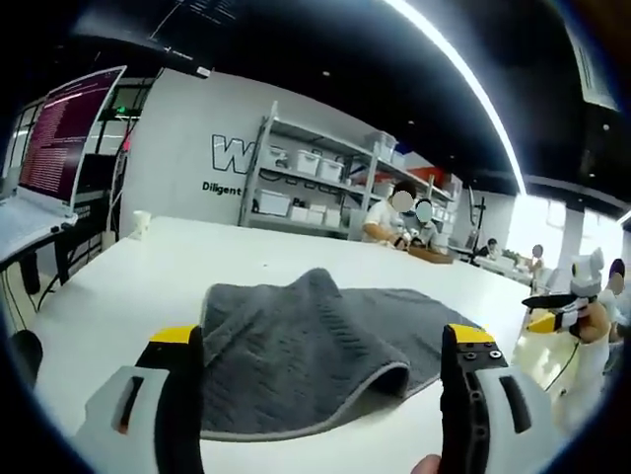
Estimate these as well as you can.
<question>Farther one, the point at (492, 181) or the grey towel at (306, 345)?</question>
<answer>point at (492, 181)</answer>
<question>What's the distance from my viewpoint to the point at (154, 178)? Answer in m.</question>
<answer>1.902</answer>
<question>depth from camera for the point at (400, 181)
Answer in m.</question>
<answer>3.678</answer>
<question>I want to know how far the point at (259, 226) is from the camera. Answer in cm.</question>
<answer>264.6</answer>
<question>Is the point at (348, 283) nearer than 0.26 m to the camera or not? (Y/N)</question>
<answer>N</answer>
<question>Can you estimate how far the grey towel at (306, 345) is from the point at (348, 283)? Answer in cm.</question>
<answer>33.4</answer>
